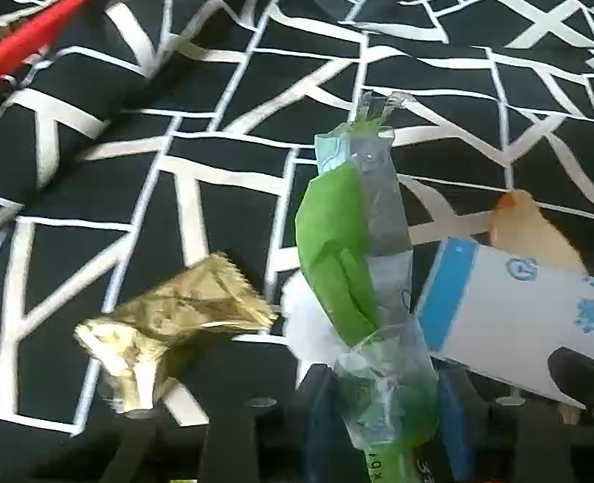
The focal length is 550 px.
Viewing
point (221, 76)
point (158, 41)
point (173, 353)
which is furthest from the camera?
point (221, 76)

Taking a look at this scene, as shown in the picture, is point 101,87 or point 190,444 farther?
point 101,87

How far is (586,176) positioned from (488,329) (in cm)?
13.0

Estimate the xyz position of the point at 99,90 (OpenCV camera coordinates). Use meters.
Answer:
(-0.102, -0.075, 0.261)

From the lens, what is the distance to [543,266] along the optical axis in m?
0.22

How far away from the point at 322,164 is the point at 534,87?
0.24 m

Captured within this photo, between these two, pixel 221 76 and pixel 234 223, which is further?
pixel 221 76

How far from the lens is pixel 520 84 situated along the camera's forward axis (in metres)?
0.32

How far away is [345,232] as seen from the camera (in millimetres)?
144

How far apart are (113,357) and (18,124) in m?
0.13

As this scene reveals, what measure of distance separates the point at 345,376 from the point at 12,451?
0.467 ft

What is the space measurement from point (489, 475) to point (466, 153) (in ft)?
0.70

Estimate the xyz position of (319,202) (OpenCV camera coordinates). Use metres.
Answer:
(0.006, -0.010, 0.144)

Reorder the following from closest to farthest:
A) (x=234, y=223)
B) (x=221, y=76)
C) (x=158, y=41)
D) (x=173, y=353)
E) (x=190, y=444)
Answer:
1. (x=190, y=444)
2. (x=173, y=353)
3. (x=234, y=223)
4. (x=158, y=41)
5. (x=221, y=76)

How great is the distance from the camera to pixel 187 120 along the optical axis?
0.950 feet

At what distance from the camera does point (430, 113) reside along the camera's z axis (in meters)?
0.30

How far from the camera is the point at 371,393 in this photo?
0.472 feet

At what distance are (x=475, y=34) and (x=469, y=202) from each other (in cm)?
15.5

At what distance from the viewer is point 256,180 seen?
0.27m

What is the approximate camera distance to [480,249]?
0.729 ft

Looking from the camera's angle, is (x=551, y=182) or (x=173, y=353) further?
(x=551, y=182)

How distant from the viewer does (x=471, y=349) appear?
20.6cm

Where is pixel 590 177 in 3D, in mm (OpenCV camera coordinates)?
(161, -36, 274)
